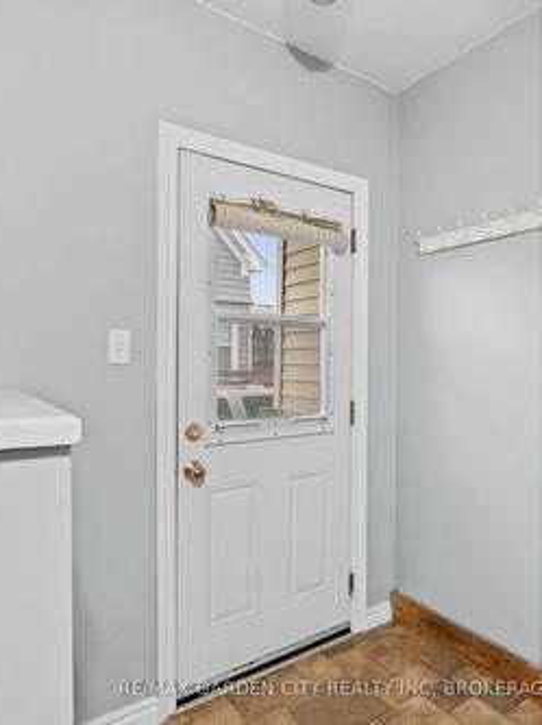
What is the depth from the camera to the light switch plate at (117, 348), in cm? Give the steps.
Opposite edges: (119, 328), (119, 364)
Physical size across the line of sight ≈ 12.3 cm
Size in pixels = 364 − 328 = 36 px
Focal length ≈ 500 px
Distance = focal length × physical size / size in pixels = 500 × 12.3 / 36 = 170.8 cm
